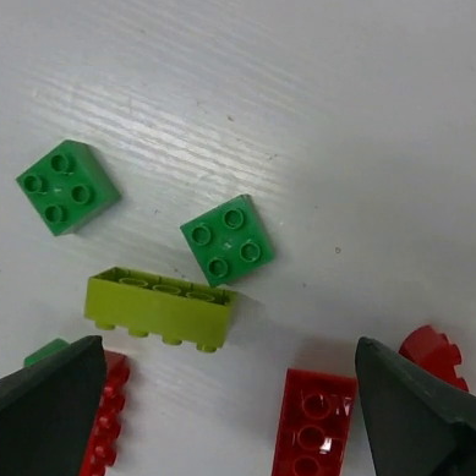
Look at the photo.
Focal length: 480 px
After applying np.flipud to the image, which would appear higher, the red brick at (313, 435) or the yellow-green brick at (162, 307)?
the red brick

If the red brick at (313, 435) and the yellow-green brick at (162, 307) were packed into a tray keeping their left-to-right order from the photo, which end would the yellow-green brick at (162, 307) go in, left or right?
left

Compared with the spot now at the image centre, does the red brick at (313, 435) slip out of the picture later or earlier when the camera turns right?
later

Looking from the bottom of the picture upward, is the red brick at (313, 435) seen earlier than the yellow-green brick at (162, 307)?
yes

